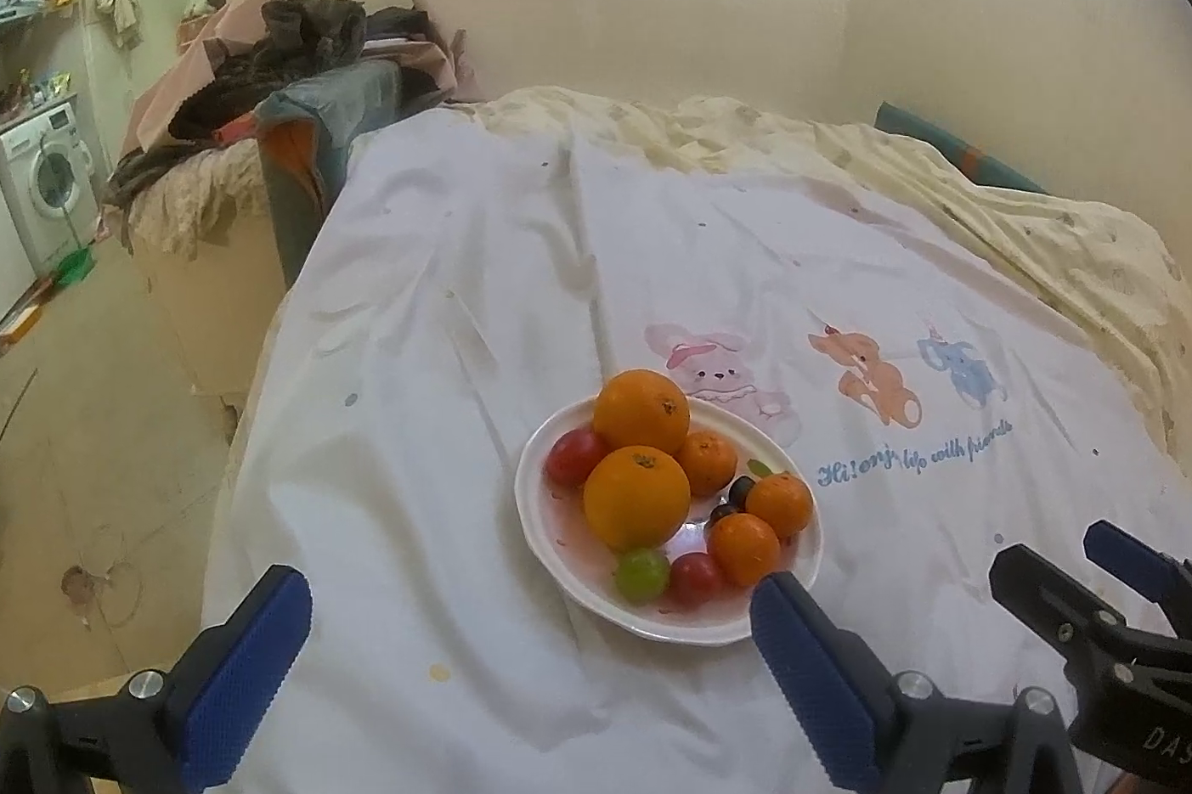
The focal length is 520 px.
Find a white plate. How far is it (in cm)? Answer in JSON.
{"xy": [561, 539], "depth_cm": 29.5}
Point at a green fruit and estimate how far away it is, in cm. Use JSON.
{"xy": [641, 570], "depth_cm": 26.4}
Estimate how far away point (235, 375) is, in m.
0.867
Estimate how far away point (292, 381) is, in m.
0.368
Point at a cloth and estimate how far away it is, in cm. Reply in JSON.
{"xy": [462, 746], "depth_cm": 19.8}
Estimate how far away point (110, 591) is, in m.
0.716
